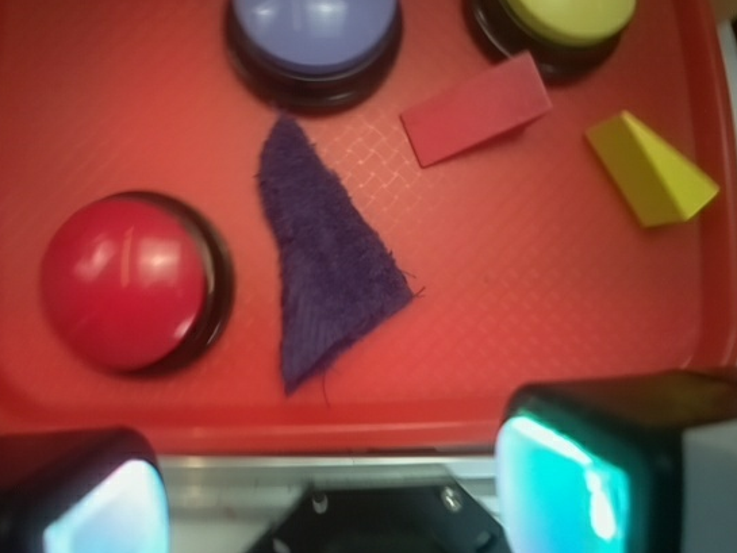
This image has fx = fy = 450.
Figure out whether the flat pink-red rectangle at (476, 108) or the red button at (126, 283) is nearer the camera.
The red button
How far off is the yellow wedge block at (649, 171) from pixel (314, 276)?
169 mm
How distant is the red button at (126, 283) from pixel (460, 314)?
154 mm
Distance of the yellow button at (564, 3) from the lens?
205 mm
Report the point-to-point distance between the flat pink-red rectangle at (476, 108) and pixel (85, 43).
198 mm
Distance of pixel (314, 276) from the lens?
207 mm
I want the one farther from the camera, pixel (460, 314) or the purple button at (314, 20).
Pixel (460, 314)
